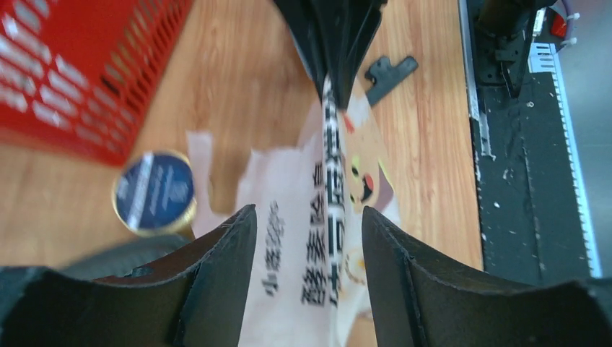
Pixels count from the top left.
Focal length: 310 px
position of the dark blue label wrt camera, x right, y up, z backward, units cm?
Answer: (-18.2, -1.9, -35.9)
I need the 3D location of the small black clip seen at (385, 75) in the camera's coordinate frame (x right, y up, z backward). What is it in cm?
Answer: (10.2, 13.8, -42.7)
